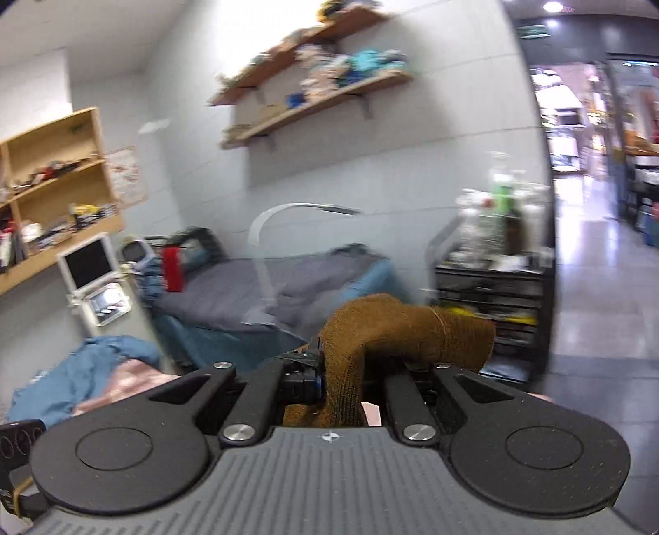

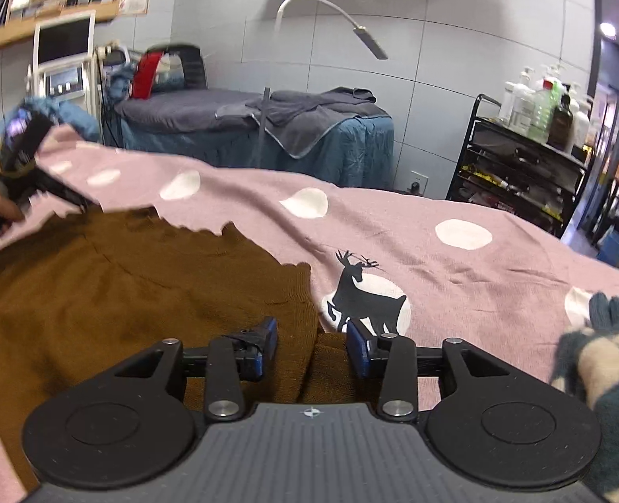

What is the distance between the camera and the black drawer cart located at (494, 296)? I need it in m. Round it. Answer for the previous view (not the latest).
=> 0.8 meters.
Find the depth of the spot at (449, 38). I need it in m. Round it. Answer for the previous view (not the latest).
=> 0.9 meters.
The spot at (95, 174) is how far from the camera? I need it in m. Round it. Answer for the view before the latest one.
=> 1.5 meters.
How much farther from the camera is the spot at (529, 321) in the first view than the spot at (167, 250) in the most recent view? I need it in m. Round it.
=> 0.4 meters.
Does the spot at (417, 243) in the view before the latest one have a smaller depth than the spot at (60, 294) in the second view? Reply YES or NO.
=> NO.
